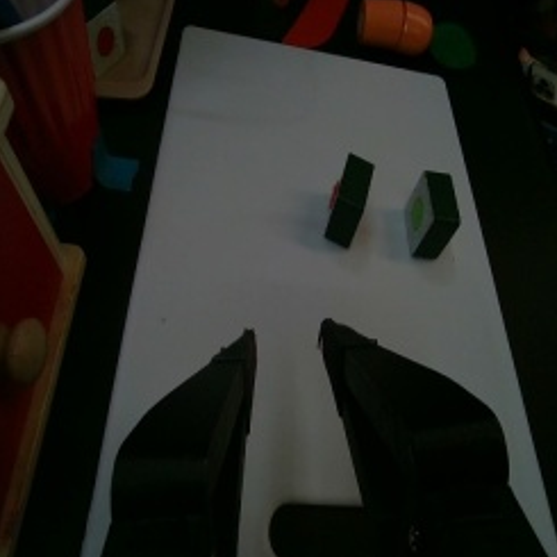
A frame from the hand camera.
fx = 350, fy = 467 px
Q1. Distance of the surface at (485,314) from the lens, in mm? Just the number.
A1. 267

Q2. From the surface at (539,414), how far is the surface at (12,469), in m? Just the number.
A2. 0.331

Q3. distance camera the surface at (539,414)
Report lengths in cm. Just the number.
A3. 24.2

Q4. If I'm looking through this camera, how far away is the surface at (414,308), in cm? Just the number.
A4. 26.0

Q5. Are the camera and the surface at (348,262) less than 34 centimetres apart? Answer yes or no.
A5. yes

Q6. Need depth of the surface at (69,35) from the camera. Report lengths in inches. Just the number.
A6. 7.5

